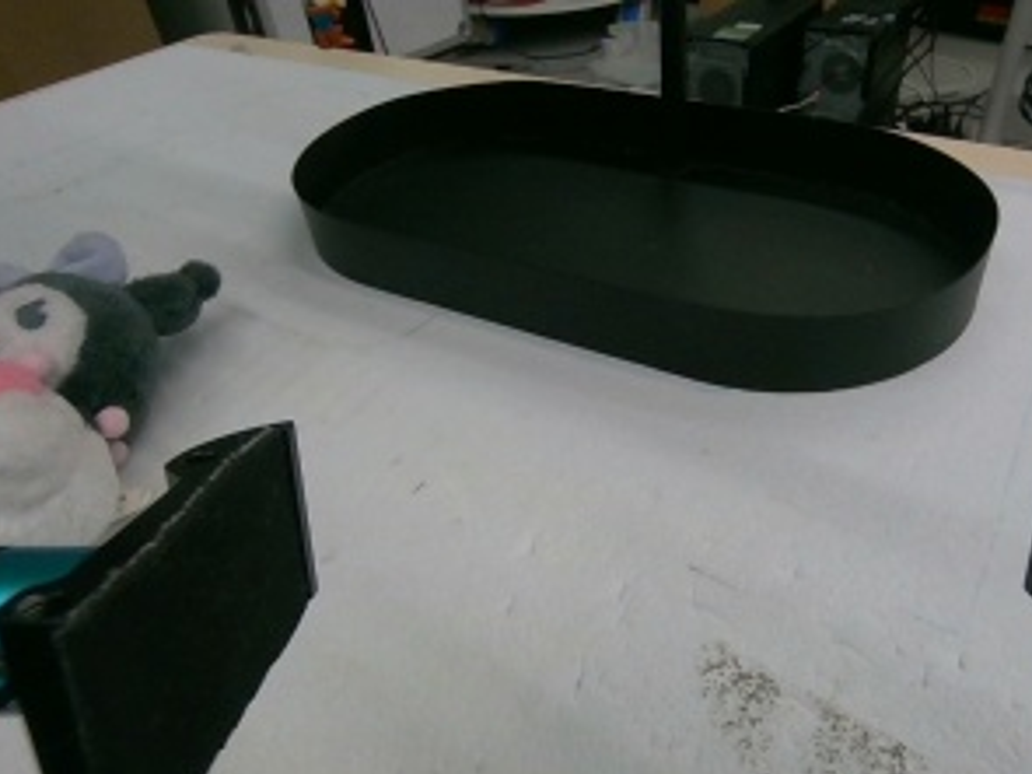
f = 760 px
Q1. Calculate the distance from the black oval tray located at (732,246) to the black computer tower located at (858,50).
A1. 143.1 cm

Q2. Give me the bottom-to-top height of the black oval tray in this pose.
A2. 2.9 cm

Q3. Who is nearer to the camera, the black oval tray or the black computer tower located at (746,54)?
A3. the black oval tray

